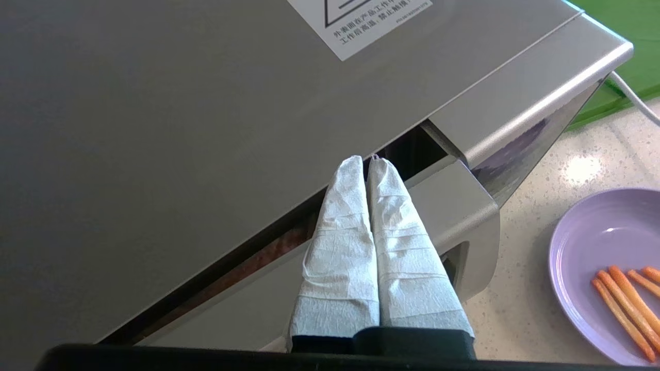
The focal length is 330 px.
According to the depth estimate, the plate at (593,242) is 0.349 m from the camera.
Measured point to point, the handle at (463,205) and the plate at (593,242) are 0.332 m apart.
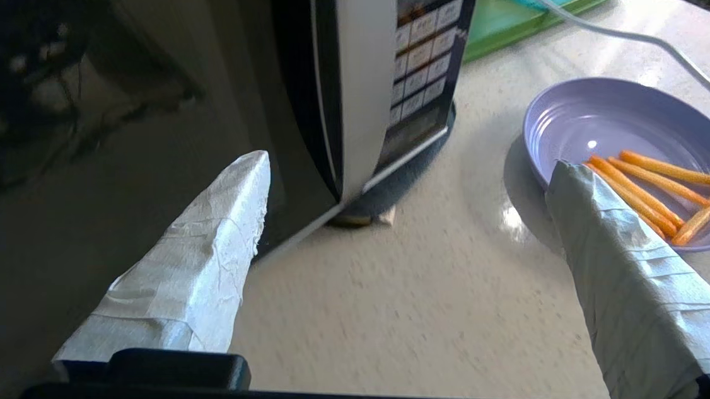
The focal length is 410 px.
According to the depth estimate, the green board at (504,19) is 0.459 m from the camera.
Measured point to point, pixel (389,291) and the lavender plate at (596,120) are 0.292 m apart.
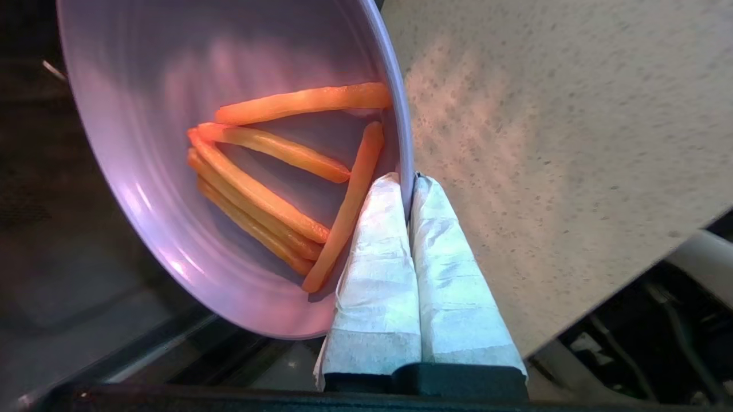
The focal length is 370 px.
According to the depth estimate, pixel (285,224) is 0.179 m from the camera.
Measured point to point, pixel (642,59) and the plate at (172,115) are 0.242 m apart.
